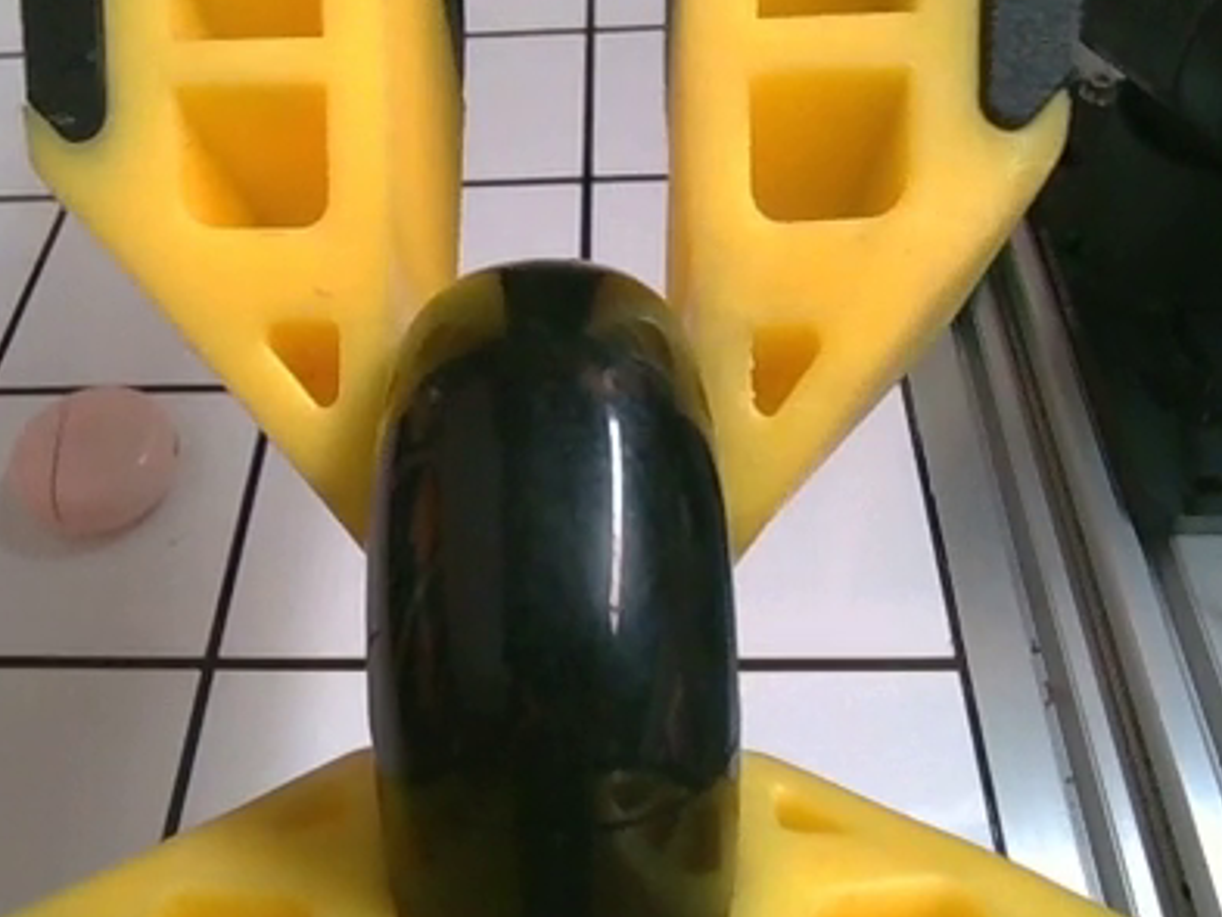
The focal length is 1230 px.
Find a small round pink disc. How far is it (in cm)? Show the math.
Position in the image: (91, 467)
Endpoints: (13, 463), (175, 463)
Size in pixels = 175 - 13 = 162 px
True size ~ 4.7 cm
Distance from the camera = focal length * true size / size in pixels = 1230 * 4.7 / 162 = 35.7 cm
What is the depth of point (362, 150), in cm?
8.4
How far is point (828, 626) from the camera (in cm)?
32.7
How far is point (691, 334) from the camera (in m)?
0.083
